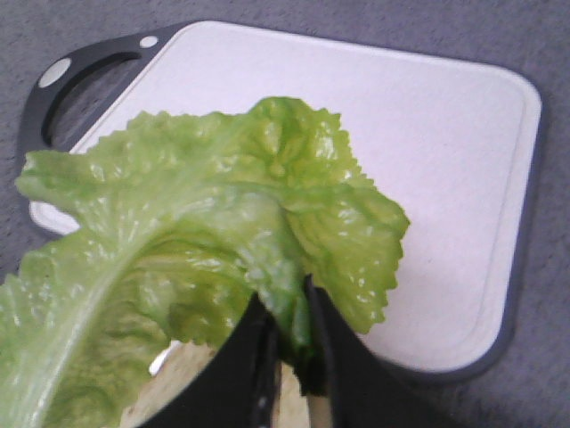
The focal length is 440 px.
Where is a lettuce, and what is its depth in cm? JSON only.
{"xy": [205, 211], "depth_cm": 12.2}
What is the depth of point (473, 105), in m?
0.305
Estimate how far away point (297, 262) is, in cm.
11.3
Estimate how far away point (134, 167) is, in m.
0.142
